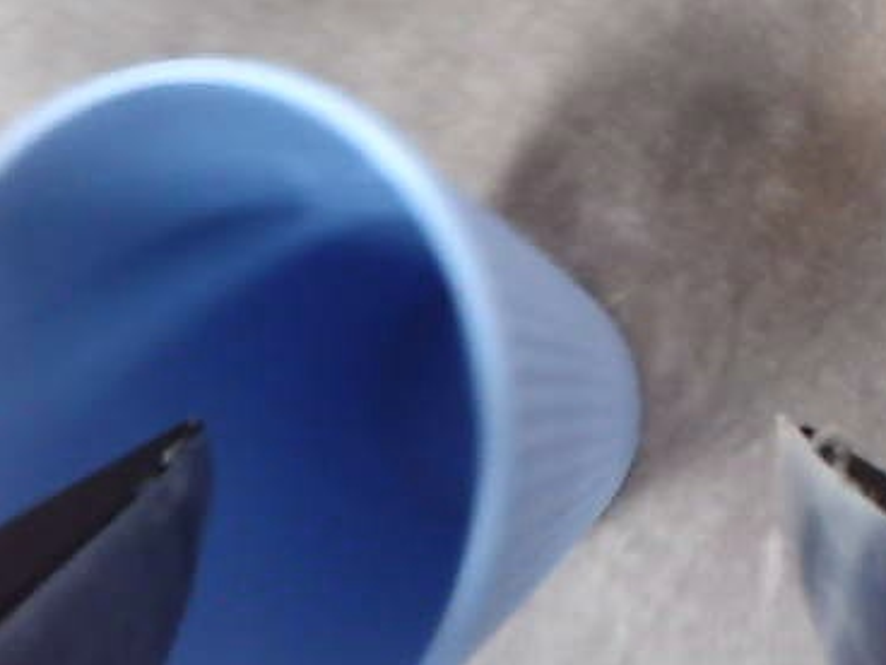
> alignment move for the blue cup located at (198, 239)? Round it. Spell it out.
Five centimetres left, one centimetre up.
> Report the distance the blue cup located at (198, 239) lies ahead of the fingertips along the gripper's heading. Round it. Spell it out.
Five centimetres.
